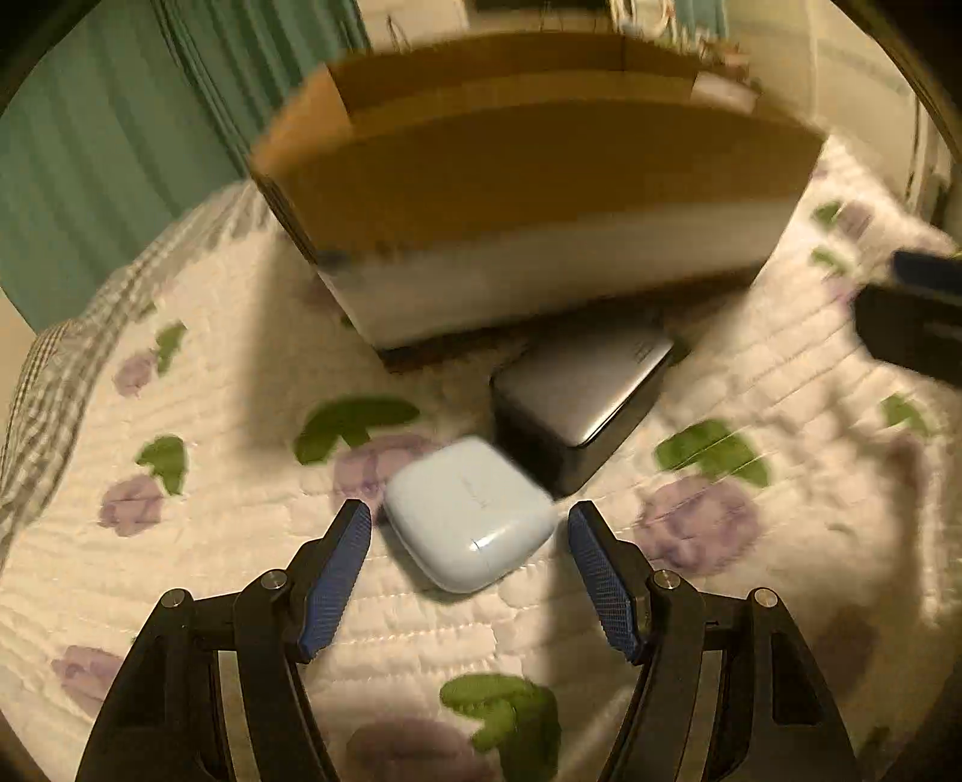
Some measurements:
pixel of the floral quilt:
(211, 542)
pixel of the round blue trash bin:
Round blue trash bin not found
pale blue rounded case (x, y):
(471, 513)
